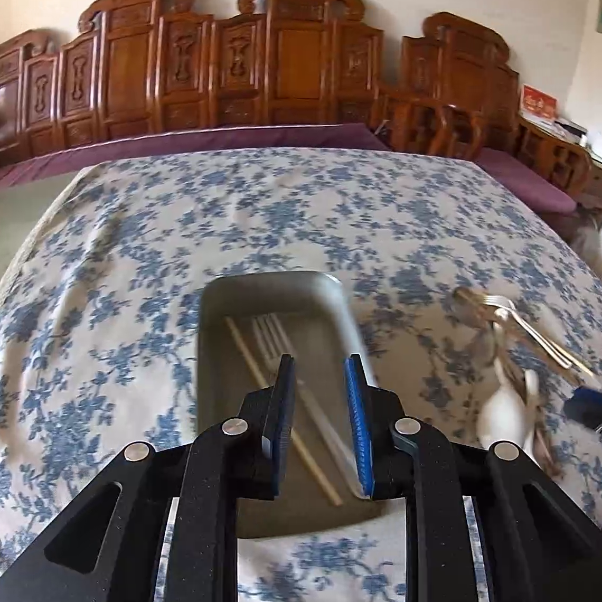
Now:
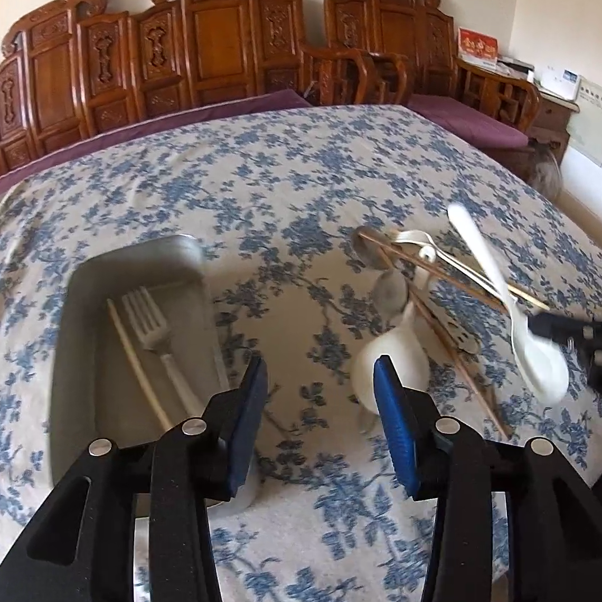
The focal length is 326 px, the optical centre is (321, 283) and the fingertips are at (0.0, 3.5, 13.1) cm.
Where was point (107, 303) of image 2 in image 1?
[226, 321]
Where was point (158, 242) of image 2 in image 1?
[298, 275]
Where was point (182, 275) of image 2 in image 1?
[310, 308]
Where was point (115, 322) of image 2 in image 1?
[239, 343]
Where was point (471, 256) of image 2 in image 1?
[538, 323]
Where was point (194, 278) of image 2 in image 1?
[321, 313]
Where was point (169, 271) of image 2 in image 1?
[300, 303]
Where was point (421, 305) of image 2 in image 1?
[504, 362]
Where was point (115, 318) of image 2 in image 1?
[239, 339]
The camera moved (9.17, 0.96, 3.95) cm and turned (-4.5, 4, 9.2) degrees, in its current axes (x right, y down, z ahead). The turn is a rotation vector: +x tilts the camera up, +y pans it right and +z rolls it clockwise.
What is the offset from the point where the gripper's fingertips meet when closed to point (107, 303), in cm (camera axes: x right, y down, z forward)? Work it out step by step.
Match in image 1: (226, 321)
Lens distortion: too large to triangulate
Depth: about 25.0 cm
Right of the camera: about -19.5 cm
Down from the camera: about 1.8 cm
Offset = (right, down, depth) - fingertips = (-19.5, 1.8, 25.0) - (0.0, 3.5, 13.1) = (-19.5, -1.7, 11.9) cm
Between the fingers? no
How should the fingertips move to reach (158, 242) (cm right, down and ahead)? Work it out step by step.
Match in image 1: (298, 275)
Lens distortion: too large to triangulate
Depth: about 24.6 cm
Right of the camera: about -13.6 cm
Down from the camera: about -3.5 cm
Offset = (right, down, depth) - fingertips = (-13.6, -3.5, 24.6) - (0.0, 3.5, 13.1) = (-13.6, -7.0, 11.5) cm
Between the fingers? no
